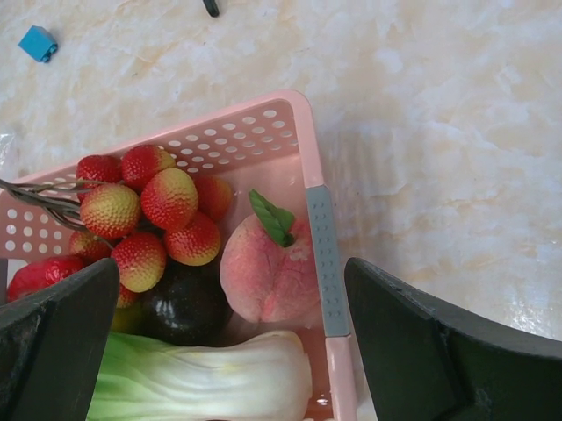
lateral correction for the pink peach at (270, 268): right: 21 millimetres
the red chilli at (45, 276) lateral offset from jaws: left: 136 millimetres
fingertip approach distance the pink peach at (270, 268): 39 millimetres
